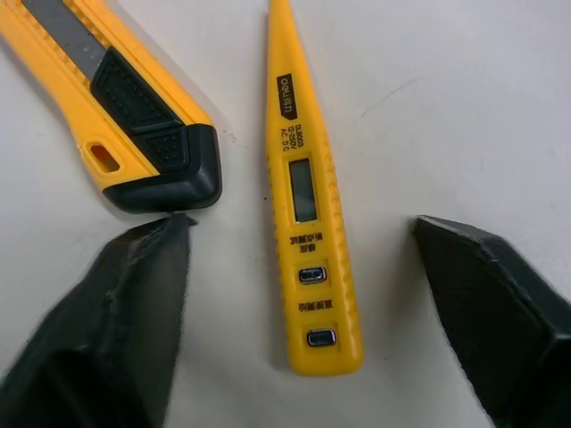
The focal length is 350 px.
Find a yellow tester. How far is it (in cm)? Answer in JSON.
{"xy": [322, 316], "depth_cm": 8.7}
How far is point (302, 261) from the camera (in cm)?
9.0
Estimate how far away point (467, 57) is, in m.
0.11
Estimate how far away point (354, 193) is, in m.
0.10
